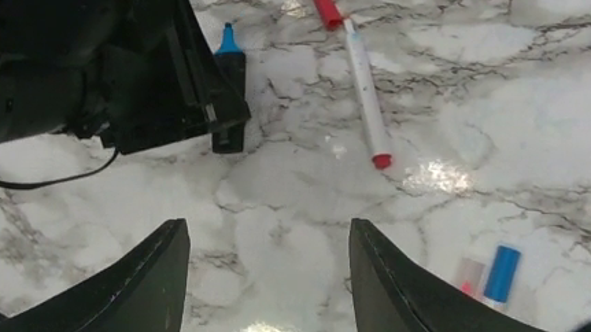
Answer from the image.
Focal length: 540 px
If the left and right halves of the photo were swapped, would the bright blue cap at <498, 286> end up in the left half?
yes
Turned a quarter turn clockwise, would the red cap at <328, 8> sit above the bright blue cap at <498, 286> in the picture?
yes
